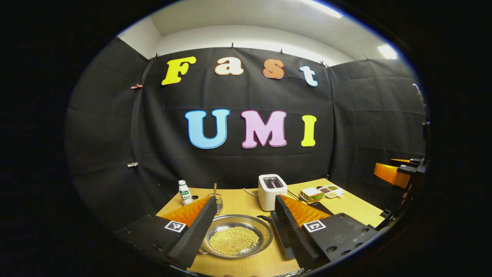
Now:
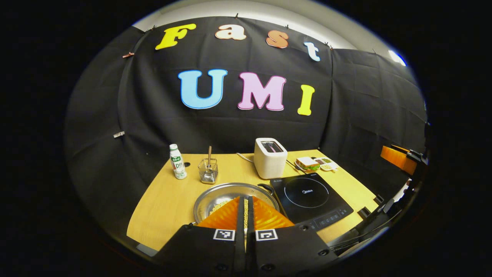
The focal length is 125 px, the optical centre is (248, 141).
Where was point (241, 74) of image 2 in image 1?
[243, 113]
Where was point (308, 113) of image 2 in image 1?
[312, 143]
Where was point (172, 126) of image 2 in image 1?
[182, 162]
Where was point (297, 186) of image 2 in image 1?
hidden
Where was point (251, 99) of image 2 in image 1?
[254, 137]
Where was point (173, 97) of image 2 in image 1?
[181, 136]
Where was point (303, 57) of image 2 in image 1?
[300, 85]
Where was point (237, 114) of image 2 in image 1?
[242, 153]
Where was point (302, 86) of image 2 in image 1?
[303, 117]
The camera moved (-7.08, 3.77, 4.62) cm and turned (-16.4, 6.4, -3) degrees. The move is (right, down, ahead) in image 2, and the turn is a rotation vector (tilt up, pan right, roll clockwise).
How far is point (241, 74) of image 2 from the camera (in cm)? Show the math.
Match in image 1: (243, 113)
Lens distortion: too large to triangulate
Estimated depth ≈ 75.0 cm
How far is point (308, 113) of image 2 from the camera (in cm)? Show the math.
Match in image 1: (312, 143)
Lens distortion: too large to triangulate
Estimated depth ≈ 97.7 cm
